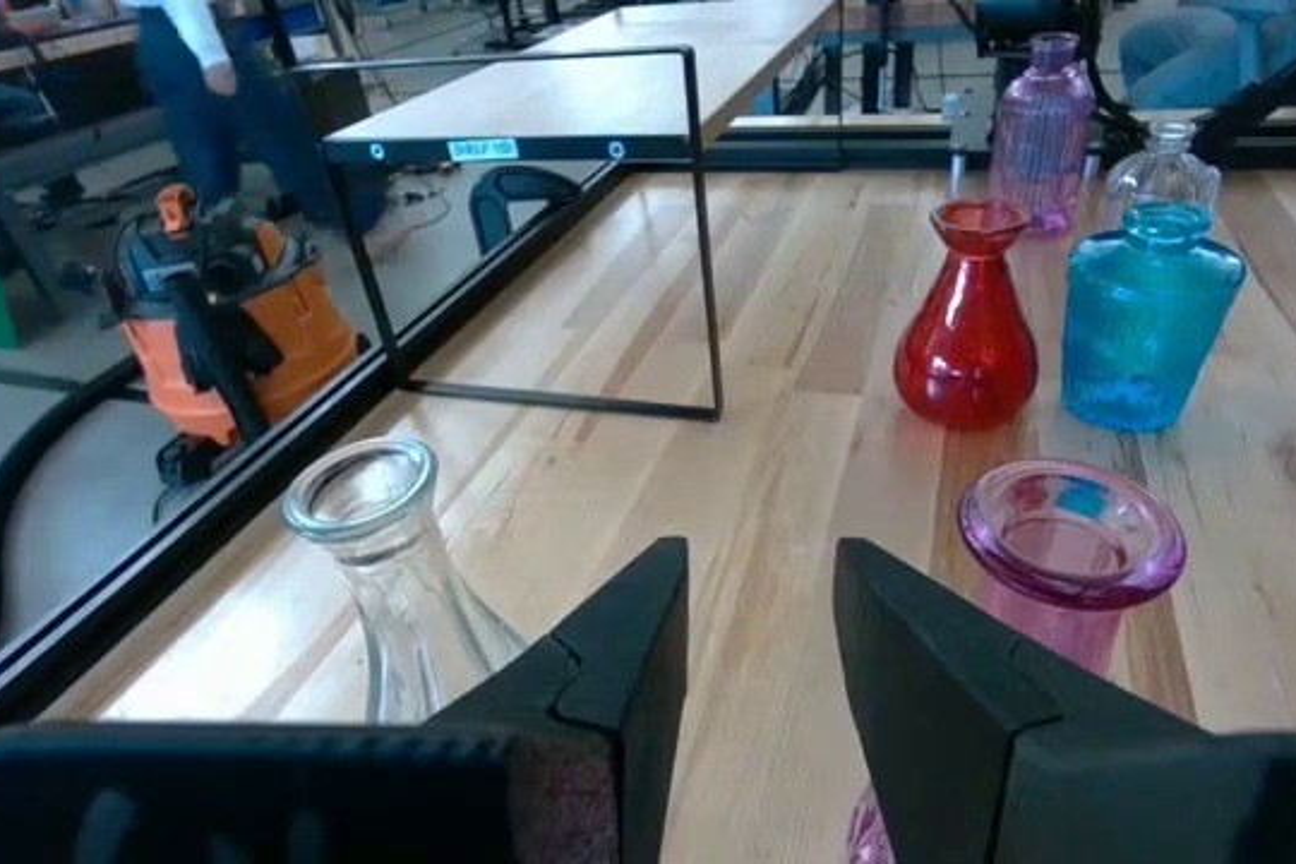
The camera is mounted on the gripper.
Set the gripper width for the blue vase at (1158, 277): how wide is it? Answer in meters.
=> 0.066 m
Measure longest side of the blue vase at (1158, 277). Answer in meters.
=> 0.105 m
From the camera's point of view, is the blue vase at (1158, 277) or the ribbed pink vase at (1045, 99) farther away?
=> the ribbed pink vase
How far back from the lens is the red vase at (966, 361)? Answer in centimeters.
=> 36.5 cm
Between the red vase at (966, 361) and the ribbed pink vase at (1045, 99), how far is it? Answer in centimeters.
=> 27.0 cm
